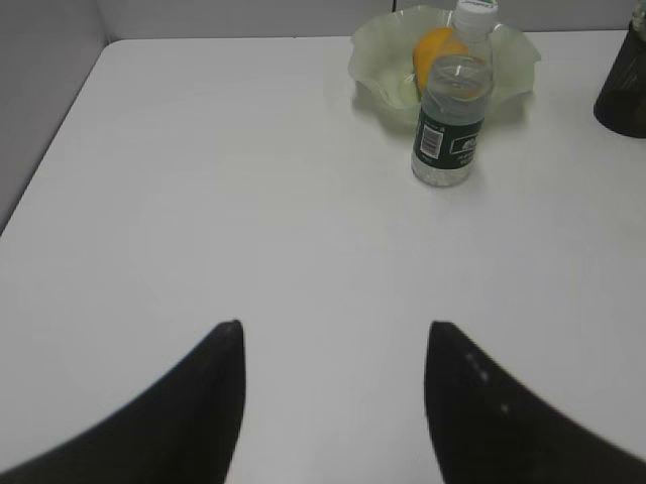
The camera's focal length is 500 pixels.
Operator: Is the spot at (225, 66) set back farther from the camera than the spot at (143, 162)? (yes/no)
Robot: yes
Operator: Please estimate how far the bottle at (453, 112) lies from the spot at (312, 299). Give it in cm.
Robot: 19.9 centimetres
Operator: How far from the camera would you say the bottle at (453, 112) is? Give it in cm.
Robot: 42.4 centimetres
